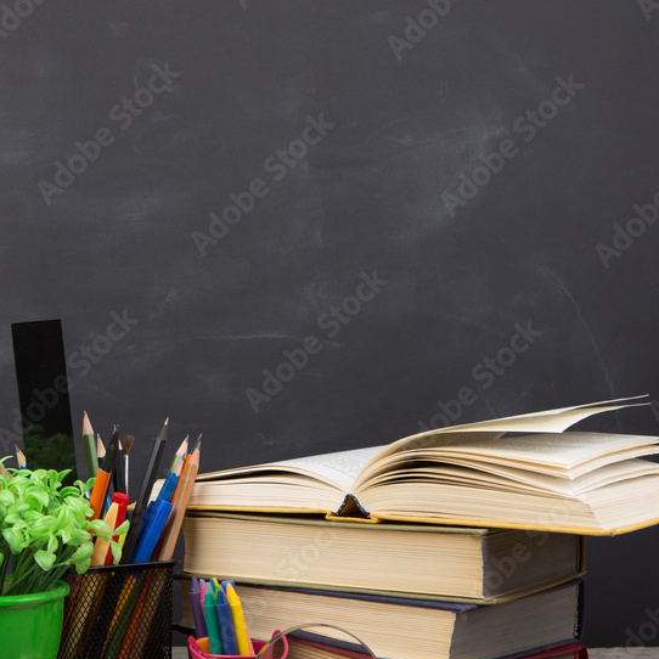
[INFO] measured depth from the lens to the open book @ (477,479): 79 cm
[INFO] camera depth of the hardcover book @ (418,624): 80 cm
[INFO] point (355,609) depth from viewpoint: 83 cm
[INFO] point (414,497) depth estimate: 81 cm
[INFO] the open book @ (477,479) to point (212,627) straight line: 16 cm
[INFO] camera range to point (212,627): 83 cm
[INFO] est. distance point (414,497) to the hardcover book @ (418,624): 7 cm
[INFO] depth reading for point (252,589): 87 cm
